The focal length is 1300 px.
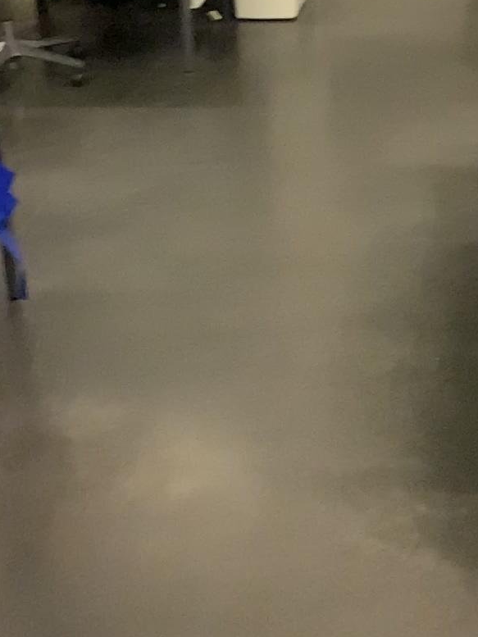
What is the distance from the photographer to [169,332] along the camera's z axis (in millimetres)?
3189

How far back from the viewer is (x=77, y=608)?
7.62 ft

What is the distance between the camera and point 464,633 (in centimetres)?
221

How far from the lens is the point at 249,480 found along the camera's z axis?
264 centimetres

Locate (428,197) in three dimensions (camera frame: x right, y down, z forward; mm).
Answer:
(554, -355, 3799)

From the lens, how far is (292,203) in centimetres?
383

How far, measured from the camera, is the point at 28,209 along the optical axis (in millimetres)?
3876

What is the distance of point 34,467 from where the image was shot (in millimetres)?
2718

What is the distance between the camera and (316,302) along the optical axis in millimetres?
3283

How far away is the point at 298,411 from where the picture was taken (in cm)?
285
